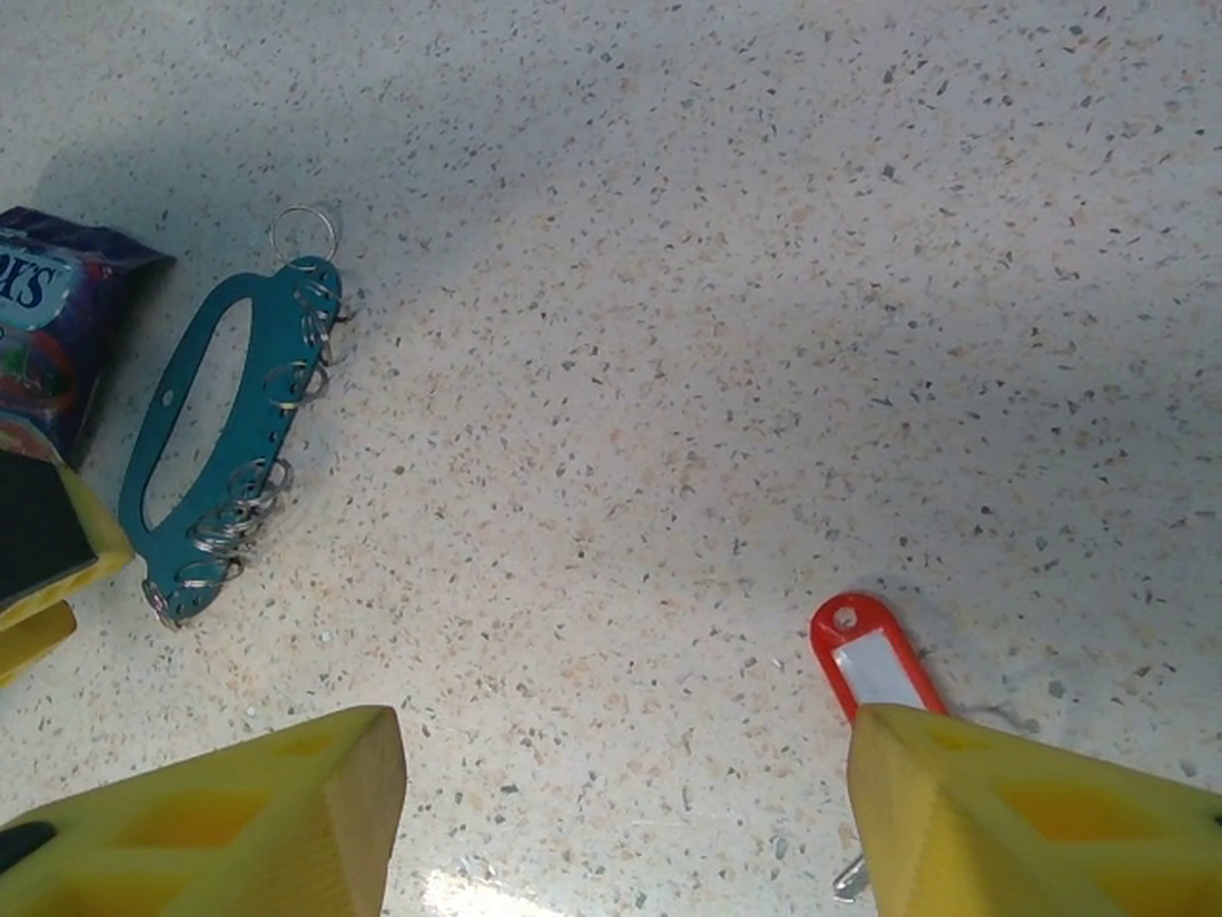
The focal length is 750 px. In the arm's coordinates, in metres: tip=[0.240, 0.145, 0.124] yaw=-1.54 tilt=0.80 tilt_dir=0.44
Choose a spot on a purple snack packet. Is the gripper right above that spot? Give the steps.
Purple snack packet: pixel (65, 272)
Spot straight below the gripper: (789, 701)
Gap right in the image ≈ -0.289 m
Gap up in the image ≈ 0.173 m
Image right, in the arm's axes = (cos(yaw), sin(yaw)) = (cos(-1.54), sin(-1.54)) = (0.031, -1.000)
Image up, in the arm's axes = (-sin(yaw), cos(yaw)) = (1.000, 0.031)
Move = gap right * image right + gap up * image up = -0.289 * (0.031, -1.000) + 0.173 * (1.000, 0.031) = (0.164, 0.294) m
Goal = tip + move = (0.240, 0.145) + (0.164, 0.294) = (0.404, 0.439) m
Length of the move = sqrt(0.164^2 + 0.294^2) = 0.337 m
Lined up (within 0.02 m)? 0.337 >= 0.02, so no
